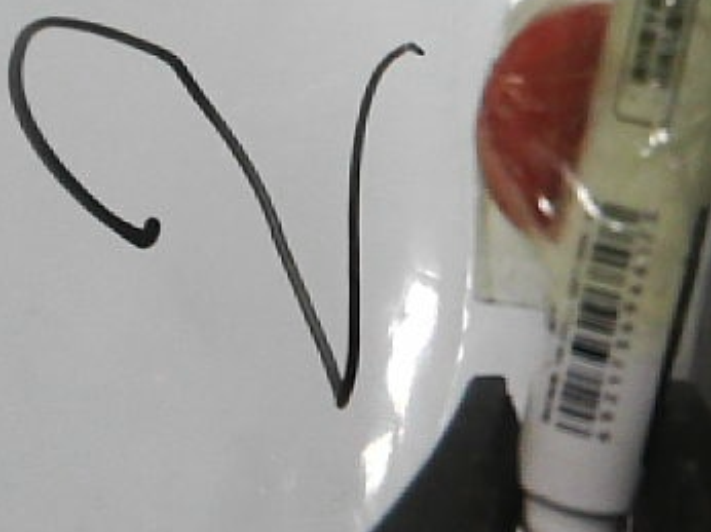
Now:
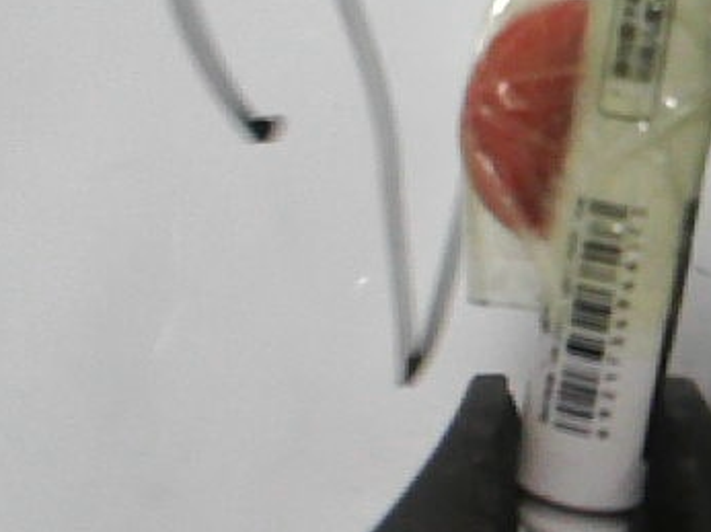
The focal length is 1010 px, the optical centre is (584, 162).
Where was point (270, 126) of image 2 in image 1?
[161, 225]
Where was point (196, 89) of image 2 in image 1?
[84, 219]
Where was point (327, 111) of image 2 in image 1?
[208, 192]
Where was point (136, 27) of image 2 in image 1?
[13, 186]
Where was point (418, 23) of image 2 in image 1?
[264, 82]
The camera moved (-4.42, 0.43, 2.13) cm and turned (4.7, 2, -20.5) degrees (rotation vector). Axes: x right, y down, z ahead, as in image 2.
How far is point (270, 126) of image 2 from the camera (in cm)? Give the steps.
In image 1: (161, 225)
Lens distortion: small
Corrected for the turn = (161, 225) rotated by (-4.7, -2, 20.5) degrees = (109, 147)
Disparity in x = 109 - 270 = -161 px
Pixels from centre = 109 - 584 = -475 px
Depth = (focal length * move right - pixels from centre * move ahead) / disparity = (1010 * (-4.42) - (-475) * 2.13) / (-161) = (-4464.2 - (-1011.75)) / (-161) = -3452.45 / (-161) = 21.4 cm
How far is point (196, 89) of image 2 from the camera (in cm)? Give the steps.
In image 1: (84, 219)
Lens distortion: small
Corrected for the turn = (84, 219) rotated by (-4.7, -2, 20.5) degrees = (37, 113)
Disparity in x = 37 - 196 = -159 px
Pixels from centre = 37 - 584 = -547 px
Depth = (focal length * move right - pixels from centre * move ahead) / disparity = (1010 * (-4.42) - (-547) * 2.13) / (-159) = (-4464.2 - (-1165.11)) / (-159) = -3299.09 / (-159) = 20.7 cm
